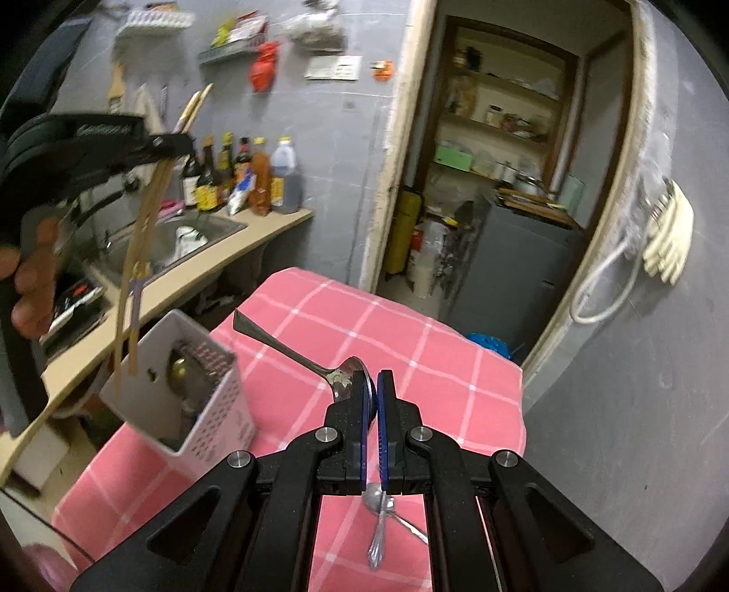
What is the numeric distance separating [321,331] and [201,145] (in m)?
0.919

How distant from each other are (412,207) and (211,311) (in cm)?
127.1

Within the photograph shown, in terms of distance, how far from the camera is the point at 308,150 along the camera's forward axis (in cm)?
79.7

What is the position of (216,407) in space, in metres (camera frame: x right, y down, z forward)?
(-0.123, 0.083, 0.194)

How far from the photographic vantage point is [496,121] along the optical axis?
146.9cm

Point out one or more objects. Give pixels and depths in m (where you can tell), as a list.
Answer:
- chopsticks (141,246): 0.136 m
- open doorway (501,182)
- white perforated utensil holder (201,392): 0.227 m
- metal spoon (292,351)
- pink checked cloth (410,337): 0.469 m
- grey wall (661,364)

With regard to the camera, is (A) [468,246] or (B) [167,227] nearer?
(B) [167,227]

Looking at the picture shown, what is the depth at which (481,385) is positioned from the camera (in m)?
0.419

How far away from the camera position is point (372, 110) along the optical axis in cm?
66.9

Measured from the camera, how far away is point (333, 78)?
630mm

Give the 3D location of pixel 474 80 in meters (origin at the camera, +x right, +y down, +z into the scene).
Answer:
(0.756, -1.583, 1.375)

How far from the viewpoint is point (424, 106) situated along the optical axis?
1.506 meters

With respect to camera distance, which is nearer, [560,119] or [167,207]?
[167,207]

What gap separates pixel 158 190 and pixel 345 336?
0.345m

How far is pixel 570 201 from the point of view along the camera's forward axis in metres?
1.086

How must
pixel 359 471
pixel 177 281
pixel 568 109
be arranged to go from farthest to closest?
pixel 568 109 > pixel 177 281 > pixel 359 471

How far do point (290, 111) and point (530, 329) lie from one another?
1.401 meters

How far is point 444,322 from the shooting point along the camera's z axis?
1434 mm
